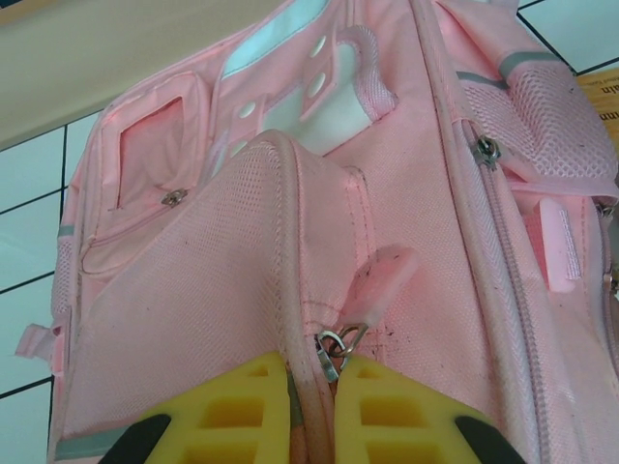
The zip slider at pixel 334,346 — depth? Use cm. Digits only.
8.8
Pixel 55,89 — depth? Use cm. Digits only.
45.0
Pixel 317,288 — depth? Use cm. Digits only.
9.6
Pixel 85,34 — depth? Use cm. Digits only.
41.1
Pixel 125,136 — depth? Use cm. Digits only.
31.0
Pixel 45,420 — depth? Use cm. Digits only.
29.6
